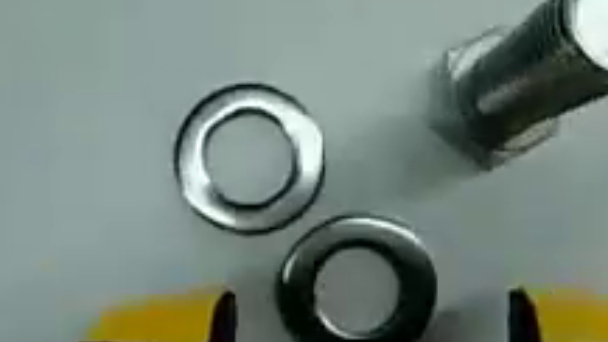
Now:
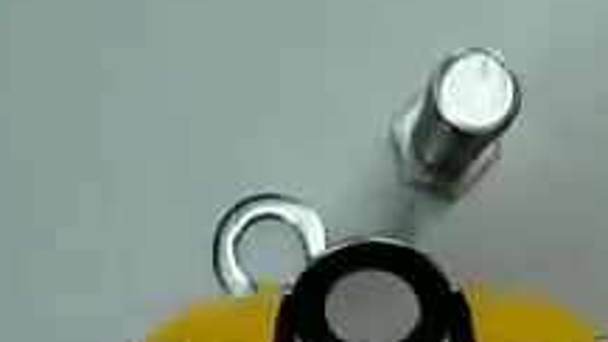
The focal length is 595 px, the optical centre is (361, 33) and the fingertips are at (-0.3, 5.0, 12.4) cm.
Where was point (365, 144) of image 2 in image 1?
[397, 74]
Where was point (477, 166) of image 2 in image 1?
[530, 136]
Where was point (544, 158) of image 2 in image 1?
[597, 152]
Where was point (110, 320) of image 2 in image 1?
[45, 190]
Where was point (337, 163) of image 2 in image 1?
[361, 81]
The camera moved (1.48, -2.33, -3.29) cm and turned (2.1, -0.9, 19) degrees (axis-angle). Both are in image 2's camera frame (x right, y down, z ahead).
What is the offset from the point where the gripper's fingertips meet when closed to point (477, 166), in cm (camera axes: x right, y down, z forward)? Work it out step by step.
Same point in image 1: (530, 136)
Lens distortion: small
Corrected for the turn = (530, 136) rotated by (-2.1, 0.9, -19) degrees = (569, 96)
Shift in x = 569 - 477 = 92 px
Pixels from centre = 569 - 361 = 208 px
Depth = (focal length * move right - pixels from centre * move ahead) / shift = (595 * 1.48 - 208 * (-3.29)) / 92 = (880.6 - (-684.32)) / 92 = 1564.92 / 92 = 17.0 cm
Right of the camera = (x - centre x) * depth / focal length = (477 - 361) * 17.0 / 595 = 3.3 cm
Down from the camera = (y - centre y) * depth / focal length = (166 - 33) * 17.0 / 595 = 3.8 cm
Offset = (right, down, depth) - fingertips = (3.3, 3.8, 17.0) - (-0.3, 5.0, 12.4) = (3.6, -1.2, 4.6) cm
Would the fingertips close on that exact spot? no
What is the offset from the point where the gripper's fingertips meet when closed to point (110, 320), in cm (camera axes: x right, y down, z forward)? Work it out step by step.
Same point in image 1: (45, 190)
Lens distortion: too large to triangulate
Estimated depth: about 16.4 cm
Right of the camera: about -8.1 cm
Down from the camera: about 9.3 cm
Offset = (right, down, depth) - fingertips = (-8.1, 9.3, 16.4) - (-0.3, 5.0, 12.4) = (-7.8, 4.3, 4.0) cm
Would the fingertips close on that exact spot? no
